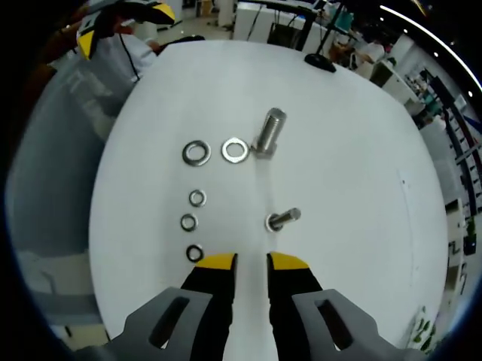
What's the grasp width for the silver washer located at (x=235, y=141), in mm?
34 mm wide.

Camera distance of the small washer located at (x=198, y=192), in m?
That's 0.168 m.

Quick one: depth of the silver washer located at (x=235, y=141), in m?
The silver washer located at (x=235, y=141) sits about 0.198 m away.

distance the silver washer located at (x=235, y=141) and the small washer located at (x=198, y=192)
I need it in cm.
~8.0 cm

